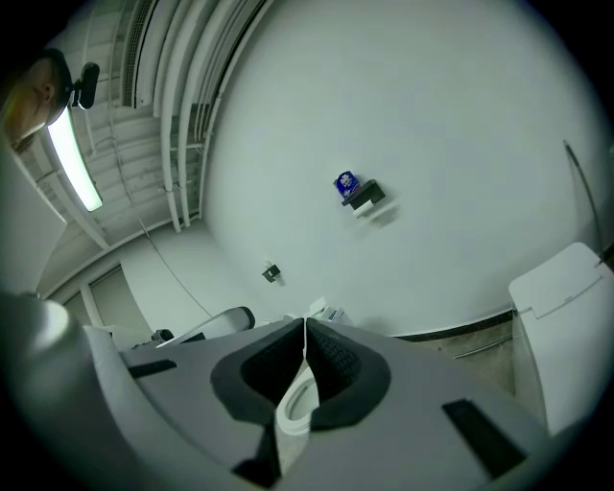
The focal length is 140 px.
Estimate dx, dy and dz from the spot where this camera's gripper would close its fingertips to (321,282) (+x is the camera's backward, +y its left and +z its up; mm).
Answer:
(-1016, -123, -224)

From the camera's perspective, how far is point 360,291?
0.932 metres

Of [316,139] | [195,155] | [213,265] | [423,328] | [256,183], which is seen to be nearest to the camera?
[316,139]

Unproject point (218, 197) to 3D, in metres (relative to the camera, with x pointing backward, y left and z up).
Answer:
(-1.545, 1.075, 0.610)

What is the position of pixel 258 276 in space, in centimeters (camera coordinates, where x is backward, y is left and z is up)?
(-176.9, 61.6, -37.2)

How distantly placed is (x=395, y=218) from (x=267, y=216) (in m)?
0.929

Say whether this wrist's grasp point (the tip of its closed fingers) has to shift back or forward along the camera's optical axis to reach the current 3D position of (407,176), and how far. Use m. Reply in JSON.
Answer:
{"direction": "forward", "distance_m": 0.406}

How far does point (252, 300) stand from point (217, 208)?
57.82 inches

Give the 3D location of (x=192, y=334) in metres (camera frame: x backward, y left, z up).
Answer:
(-0.089, 0.093, -0.070)

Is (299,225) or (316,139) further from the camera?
(299,225)

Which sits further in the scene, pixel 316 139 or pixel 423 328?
pixel 423 328

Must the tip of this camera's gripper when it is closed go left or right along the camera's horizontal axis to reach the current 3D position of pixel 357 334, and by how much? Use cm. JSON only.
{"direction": "right", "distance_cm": 3.8}

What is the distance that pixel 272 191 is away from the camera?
100.3 cm

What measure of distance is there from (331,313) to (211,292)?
77.04 inches

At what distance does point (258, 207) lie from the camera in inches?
46.36

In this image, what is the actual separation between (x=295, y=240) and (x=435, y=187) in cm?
89.8

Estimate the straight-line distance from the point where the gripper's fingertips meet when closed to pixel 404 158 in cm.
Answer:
70.3

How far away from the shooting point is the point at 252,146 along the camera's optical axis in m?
0.917

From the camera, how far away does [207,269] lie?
197.4 cm

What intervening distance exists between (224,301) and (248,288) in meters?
0.438

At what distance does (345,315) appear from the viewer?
29.11 inches

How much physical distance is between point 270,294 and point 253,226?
3.116 ft

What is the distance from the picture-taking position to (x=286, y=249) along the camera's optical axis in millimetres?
1201

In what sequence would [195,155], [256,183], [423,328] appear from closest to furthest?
[423,328] < [256,183] < [195,155]

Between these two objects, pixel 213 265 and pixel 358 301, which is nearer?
pixel 358 301

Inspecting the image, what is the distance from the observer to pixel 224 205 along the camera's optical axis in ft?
5.041

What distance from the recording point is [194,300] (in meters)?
1.689
